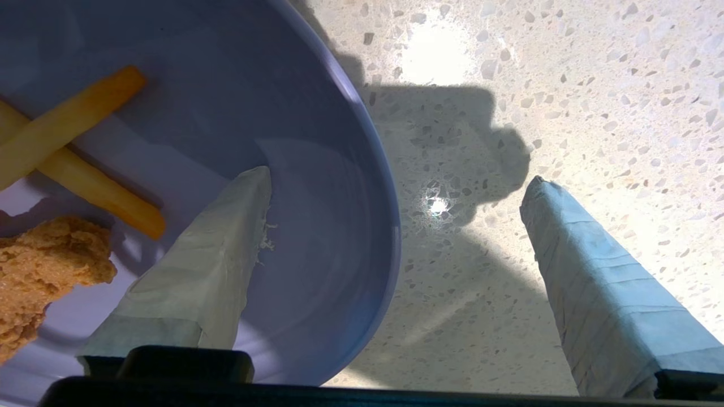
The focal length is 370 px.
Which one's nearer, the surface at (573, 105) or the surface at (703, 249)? The surface at (573, 105)
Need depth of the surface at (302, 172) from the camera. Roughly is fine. 13 cm
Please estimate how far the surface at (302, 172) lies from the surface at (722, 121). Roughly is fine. 14 cm
